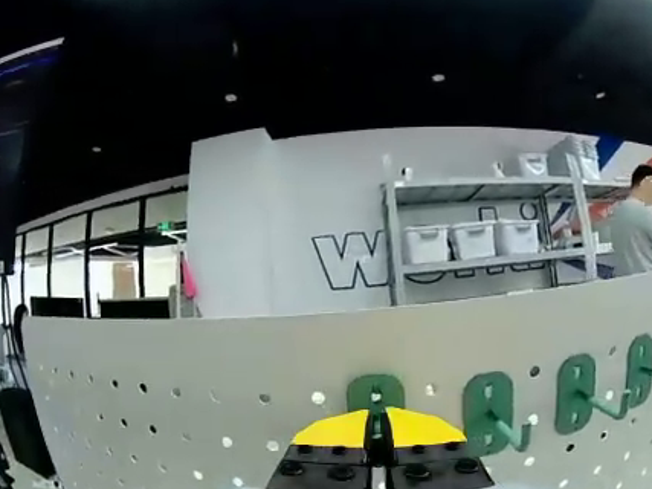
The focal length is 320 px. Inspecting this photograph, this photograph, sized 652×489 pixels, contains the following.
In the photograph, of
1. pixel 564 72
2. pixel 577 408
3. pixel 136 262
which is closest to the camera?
pixel 577 408

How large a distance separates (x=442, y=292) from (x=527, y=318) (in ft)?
8.25

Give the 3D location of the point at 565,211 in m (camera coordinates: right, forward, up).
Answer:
(2.270, 2.468, 0.347)

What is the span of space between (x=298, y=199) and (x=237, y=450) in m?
2.63

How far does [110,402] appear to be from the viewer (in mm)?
152

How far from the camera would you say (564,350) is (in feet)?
0.38

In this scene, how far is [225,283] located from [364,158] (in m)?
1.56

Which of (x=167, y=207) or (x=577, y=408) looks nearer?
(x=577, y=408)

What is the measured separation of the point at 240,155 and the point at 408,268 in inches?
70.53

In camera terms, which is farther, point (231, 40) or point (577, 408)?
point (231, 40)

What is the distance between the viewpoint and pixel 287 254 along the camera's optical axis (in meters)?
2.64

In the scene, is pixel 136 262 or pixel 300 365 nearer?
pixel 300 365

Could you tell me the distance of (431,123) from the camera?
271.0 centimetres

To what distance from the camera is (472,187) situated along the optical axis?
2205 mm

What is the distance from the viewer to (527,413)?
11.5 cm

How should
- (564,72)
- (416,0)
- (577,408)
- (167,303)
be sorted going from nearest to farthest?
1. (577,408)
2. (416,0)
3. (564,72)
4. (167,303)

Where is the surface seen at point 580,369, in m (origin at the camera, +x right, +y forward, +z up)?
(0.123, 0.113, -0.061)

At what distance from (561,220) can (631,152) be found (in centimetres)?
150.3

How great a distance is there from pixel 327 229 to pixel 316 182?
424 millimetres

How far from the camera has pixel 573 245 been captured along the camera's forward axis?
6.785 ft

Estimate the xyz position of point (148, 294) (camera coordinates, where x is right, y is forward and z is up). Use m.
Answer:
(-2.068, 3.314, -0.538)

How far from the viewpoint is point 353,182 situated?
2692 millimetres

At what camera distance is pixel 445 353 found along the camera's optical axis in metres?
0.13
